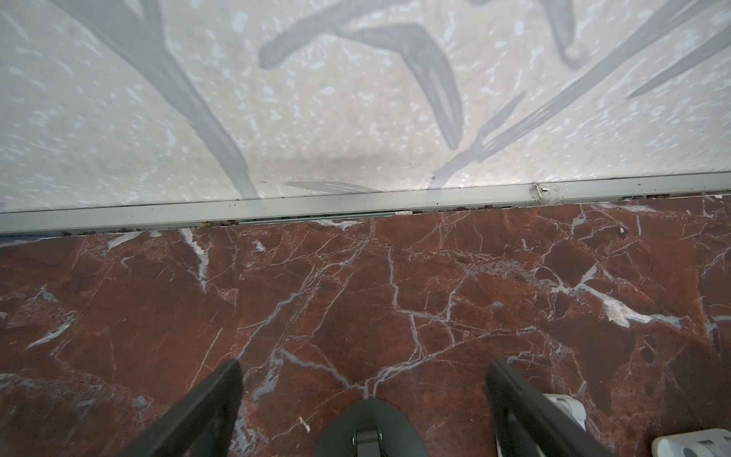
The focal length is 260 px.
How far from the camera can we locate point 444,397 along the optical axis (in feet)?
0.656

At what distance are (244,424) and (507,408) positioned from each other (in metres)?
0.194

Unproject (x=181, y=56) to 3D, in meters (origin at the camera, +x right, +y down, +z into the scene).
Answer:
(-0.108, -0.094, 0.150)

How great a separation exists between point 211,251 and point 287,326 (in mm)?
99

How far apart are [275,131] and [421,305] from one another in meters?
0.184

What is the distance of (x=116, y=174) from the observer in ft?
0.771

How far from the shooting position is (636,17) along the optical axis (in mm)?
153

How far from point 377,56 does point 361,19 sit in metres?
0.022

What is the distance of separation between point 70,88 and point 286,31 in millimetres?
145

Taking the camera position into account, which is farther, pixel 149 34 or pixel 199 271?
pixel 199 271

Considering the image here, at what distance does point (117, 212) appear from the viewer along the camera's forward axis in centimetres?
26.9

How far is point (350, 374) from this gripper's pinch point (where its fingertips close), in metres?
0.125

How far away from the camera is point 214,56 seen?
0.153 m

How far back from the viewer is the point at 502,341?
0.708 feet

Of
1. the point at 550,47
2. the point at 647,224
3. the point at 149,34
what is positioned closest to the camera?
the point at 149,34

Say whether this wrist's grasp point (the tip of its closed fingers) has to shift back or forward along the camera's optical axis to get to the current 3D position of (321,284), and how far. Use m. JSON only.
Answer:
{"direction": "forward", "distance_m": 0.135}

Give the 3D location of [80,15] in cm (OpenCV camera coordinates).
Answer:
(-14.4, -10.1, 12.9)

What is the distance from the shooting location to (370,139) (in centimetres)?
22.1

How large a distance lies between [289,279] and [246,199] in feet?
0.351

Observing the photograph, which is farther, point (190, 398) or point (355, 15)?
point (355, 15)

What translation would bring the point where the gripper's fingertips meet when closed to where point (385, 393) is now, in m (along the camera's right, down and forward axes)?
(0.017, 0.071, 0.105)

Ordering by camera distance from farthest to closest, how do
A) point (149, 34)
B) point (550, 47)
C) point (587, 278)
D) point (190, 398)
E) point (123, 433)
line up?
point (587, 278) > point (123, 433) > point (550, 47) > point (149, 34) > point (190, 398)

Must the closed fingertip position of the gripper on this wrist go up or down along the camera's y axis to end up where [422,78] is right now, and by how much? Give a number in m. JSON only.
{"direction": "up", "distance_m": 0.146}

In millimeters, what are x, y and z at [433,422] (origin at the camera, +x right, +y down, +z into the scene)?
(53, 139, 194)

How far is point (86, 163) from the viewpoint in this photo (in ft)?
0.721

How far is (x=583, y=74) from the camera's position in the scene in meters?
0.184

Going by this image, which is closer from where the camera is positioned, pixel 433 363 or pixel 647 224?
pixel 433 363
